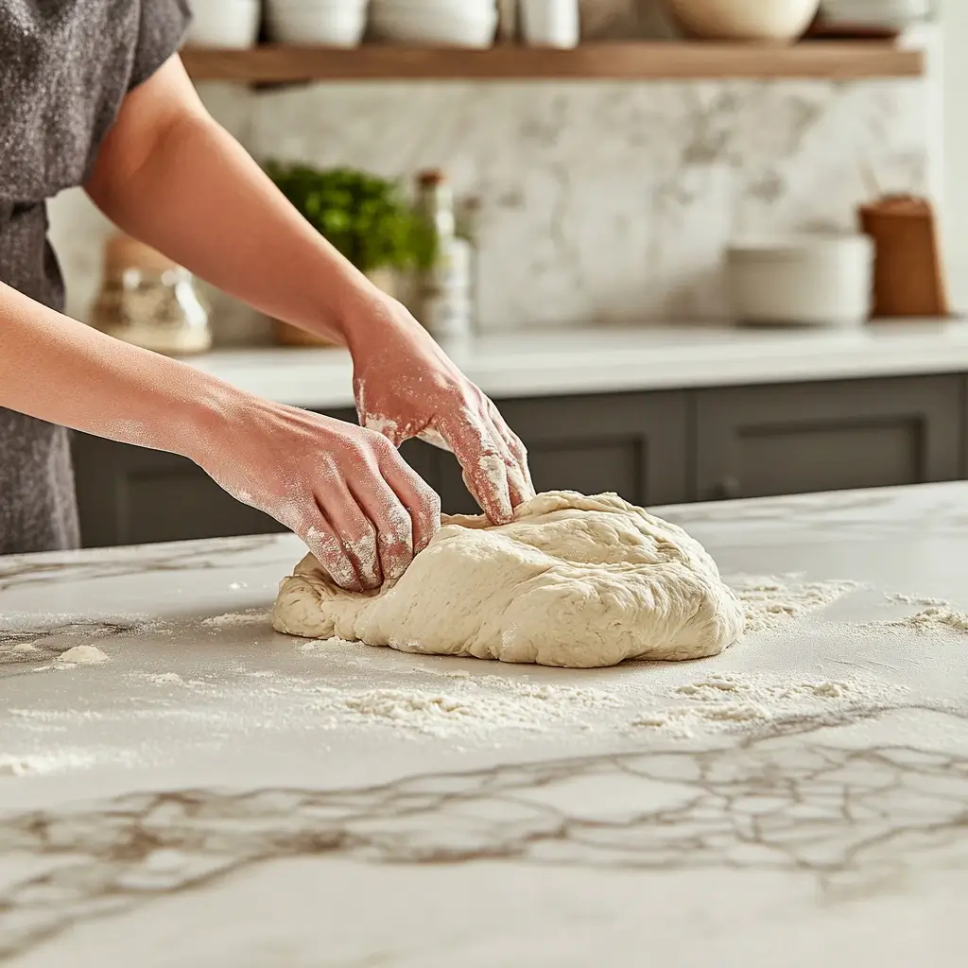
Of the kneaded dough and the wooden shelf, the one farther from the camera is the wooden shelf.
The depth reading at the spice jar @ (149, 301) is 2.58 metres.
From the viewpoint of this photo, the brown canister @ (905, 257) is 2.99 metres away.
